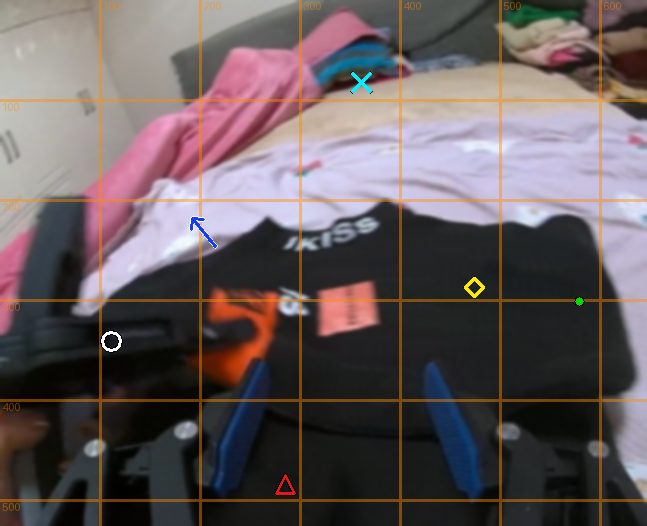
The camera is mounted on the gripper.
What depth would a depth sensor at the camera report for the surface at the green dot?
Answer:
16.3 cm from the camera.
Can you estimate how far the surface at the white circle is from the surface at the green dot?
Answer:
Around 26.2 cm, point to point.
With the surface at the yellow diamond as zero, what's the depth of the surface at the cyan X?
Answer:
The surface at the cyan X is 119.5 cm farther back.
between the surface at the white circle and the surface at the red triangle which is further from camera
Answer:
It's the surface at the red triangle.
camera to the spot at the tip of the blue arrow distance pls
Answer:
The depth is 48.1 cm.
